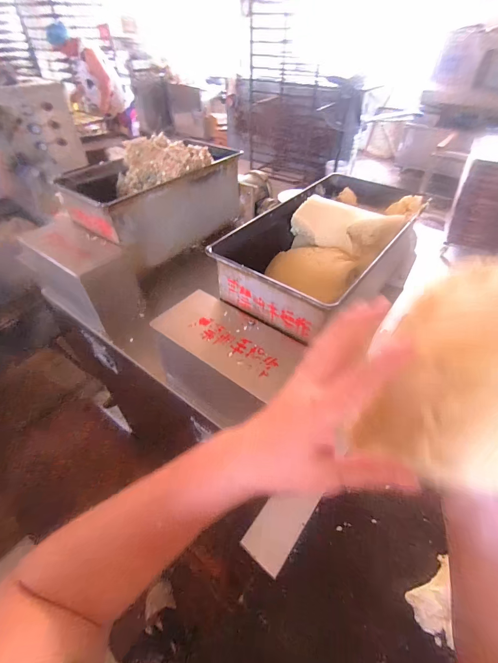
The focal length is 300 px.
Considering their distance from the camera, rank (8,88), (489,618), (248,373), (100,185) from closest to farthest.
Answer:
(489,618) < (248,373) < (100,185) < (8,88)

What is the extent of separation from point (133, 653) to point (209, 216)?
103.1 centimetres

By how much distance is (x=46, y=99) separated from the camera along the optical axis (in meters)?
1.61

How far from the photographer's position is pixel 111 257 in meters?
0.73

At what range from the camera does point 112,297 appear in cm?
77.3

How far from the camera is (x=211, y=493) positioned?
23.0 centimetres

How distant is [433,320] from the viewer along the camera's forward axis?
232mm

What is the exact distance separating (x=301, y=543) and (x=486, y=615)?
43.3cm

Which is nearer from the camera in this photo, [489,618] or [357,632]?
[489,618]

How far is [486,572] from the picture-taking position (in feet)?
0.82

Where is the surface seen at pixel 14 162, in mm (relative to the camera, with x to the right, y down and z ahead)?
(-1228, -890, 1579)

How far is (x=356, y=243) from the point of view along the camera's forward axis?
61.0 centimetres

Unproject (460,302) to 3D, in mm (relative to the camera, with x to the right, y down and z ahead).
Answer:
(169, -24, 242)

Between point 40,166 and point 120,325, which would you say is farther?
point 40,166

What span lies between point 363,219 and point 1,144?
1863mm

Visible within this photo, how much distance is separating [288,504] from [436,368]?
1.825 ft

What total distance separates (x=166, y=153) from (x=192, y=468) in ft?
2.62

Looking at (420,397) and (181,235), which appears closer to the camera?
(420,397)

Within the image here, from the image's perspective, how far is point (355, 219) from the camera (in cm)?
59.8

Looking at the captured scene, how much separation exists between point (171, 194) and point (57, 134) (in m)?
1.49

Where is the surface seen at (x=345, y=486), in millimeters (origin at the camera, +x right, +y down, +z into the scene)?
(65, 104, 204)

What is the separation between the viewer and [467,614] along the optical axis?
25.7cm

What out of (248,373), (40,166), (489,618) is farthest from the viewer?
(40,166)
